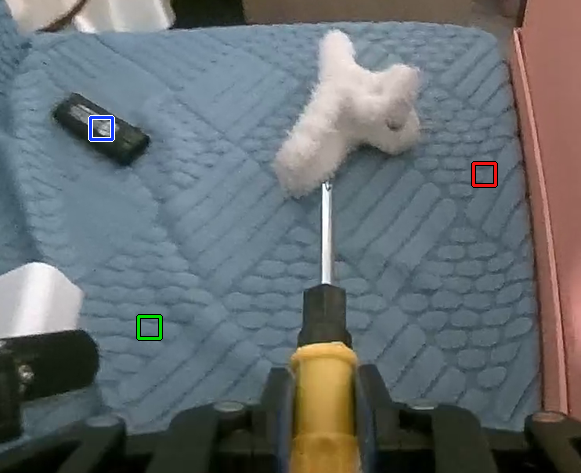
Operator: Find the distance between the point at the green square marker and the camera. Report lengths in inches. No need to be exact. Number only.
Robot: 10
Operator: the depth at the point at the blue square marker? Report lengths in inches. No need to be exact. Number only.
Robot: 13
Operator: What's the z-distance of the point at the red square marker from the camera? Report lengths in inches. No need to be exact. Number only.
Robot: 11
